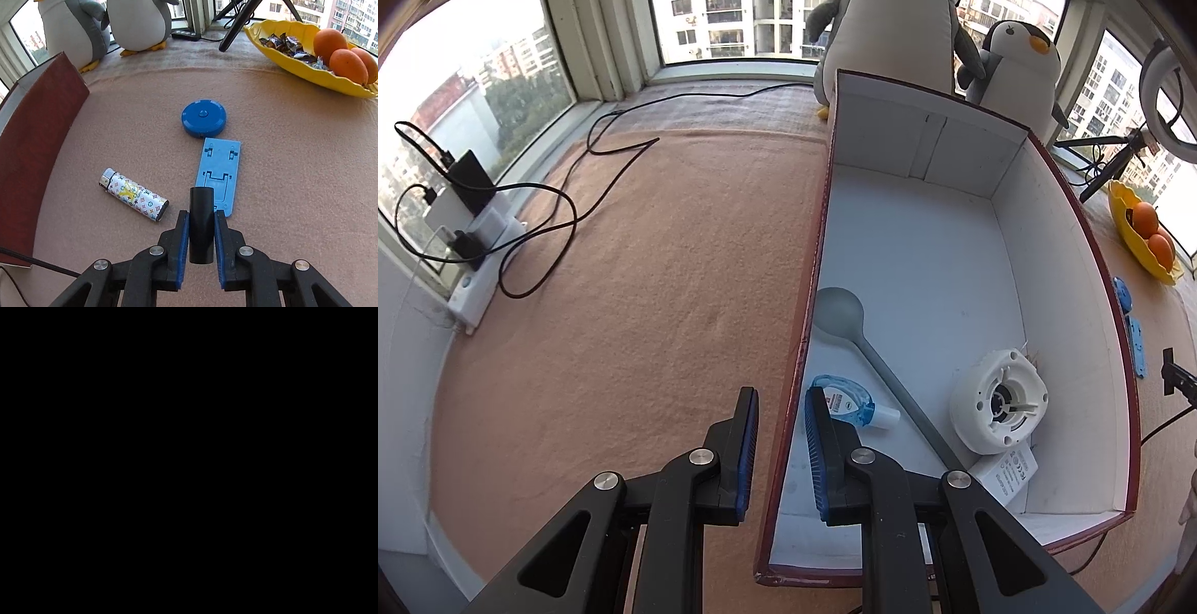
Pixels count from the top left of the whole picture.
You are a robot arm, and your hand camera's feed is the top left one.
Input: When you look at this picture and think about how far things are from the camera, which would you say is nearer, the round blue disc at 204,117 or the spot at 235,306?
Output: the spot at 235,306
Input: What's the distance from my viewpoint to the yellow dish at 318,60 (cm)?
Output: 20.8 cm
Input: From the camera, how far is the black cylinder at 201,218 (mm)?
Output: 110 mm
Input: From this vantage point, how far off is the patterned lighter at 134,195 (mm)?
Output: 166 mm
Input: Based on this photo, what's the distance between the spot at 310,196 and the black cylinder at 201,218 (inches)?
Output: 4.6 in
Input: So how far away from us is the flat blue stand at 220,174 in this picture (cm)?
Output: 16.8 cm
